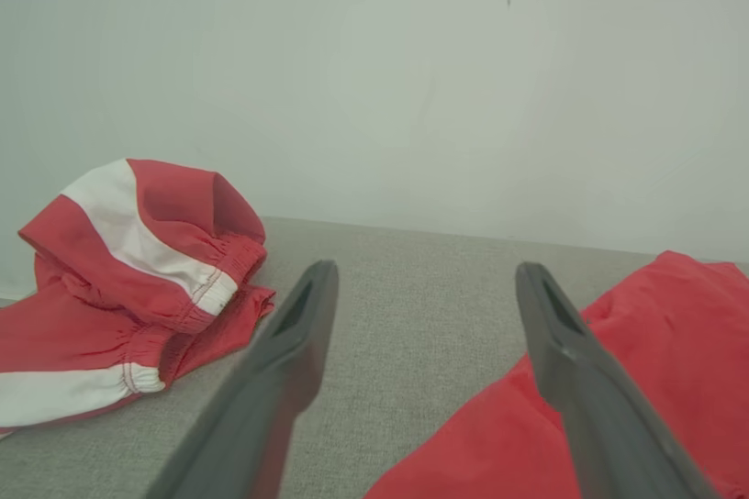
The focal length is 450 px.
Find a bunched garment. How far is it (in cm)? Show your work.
Location: (117, 299)
Endpoints: (32, 219), (130, 399)
Size in the image = √((130 - 32)² + (399 - 219)²) = 205 px
True size ≈ 10.6 cm
Depth = focal length × true size / size in the image = 450 × 10.6 / 205 = 23.3 cm
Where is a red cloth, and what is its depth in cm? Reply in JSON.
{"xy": [741, 407], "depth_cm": 25.1}
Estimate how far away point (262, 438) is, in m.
0.068
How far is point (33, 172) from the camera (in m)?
0.646
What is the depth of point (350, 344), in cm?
29.8
